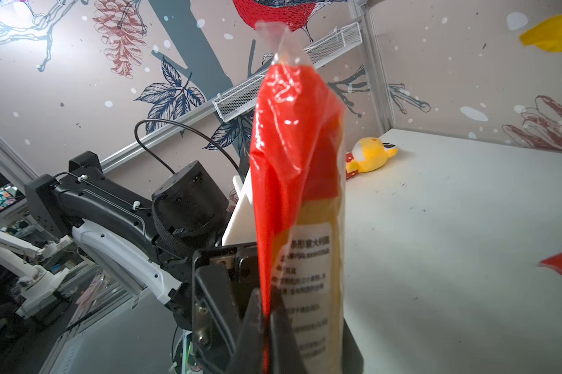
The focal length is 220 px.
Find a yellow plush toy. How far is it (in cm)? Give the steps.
Location: (370, 155)
Endpoints: (363, 138), (374, 169)
Span in the image = √((374 - 363)² + (169 - 138)²) = 33 px
Actual span ≈ 8.8 cm
Distance = focal length · actual span / span in the image = 220 · 8.8 / 33 = 58.7 cm
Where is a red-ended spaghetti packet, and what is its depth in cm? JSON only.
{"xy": [297, 153], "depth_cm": 7.1}
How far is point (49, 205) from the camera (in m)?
0.320
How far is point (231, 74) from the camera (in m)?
0.651
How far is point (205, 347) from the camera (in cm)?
15.1
